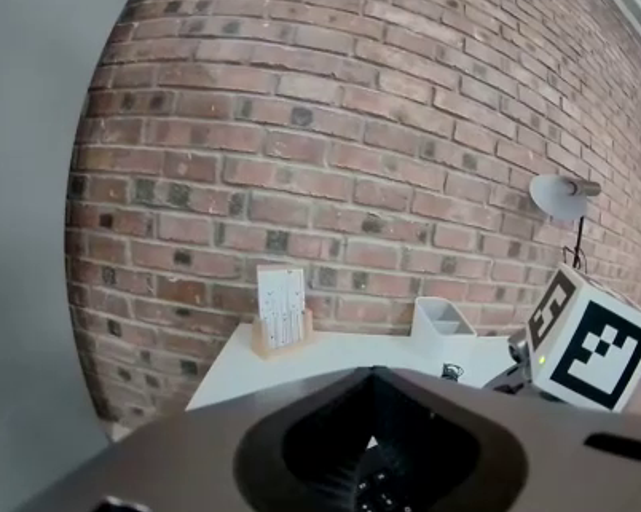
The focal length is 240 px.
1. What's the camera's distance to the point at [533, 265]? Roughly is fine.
Approximately 48 centimetres.
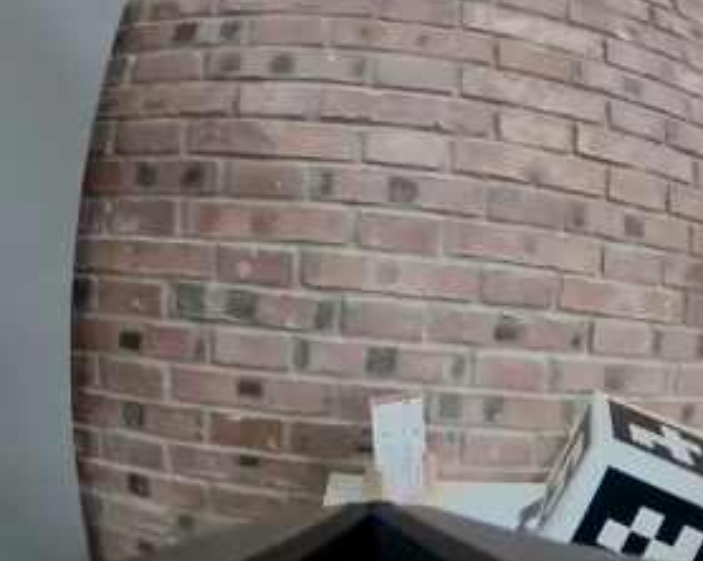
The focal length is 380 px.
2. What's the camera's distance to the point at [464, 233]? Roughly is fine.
Approximately 51 centimetres.
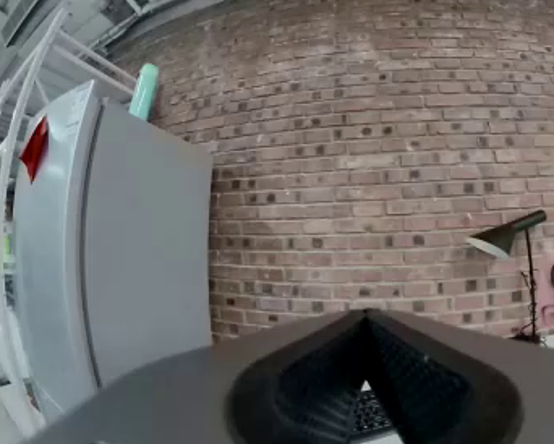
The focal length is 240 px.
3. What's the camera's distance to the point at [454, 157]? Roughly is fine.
Approximately 69 centimetres.
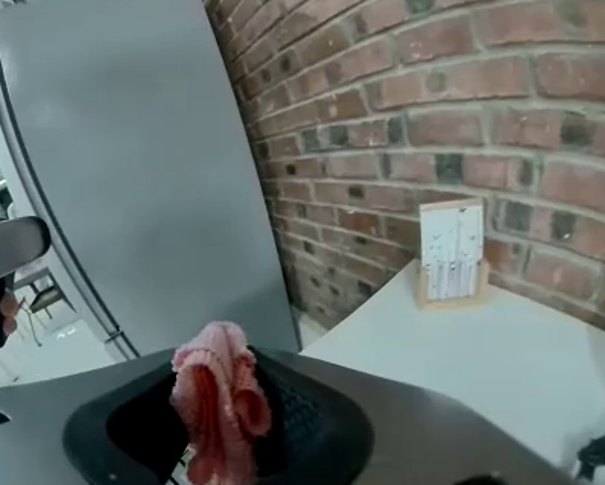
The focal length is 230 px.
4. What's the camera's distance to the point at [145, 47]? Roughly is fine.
Approximately 31 centimetres.
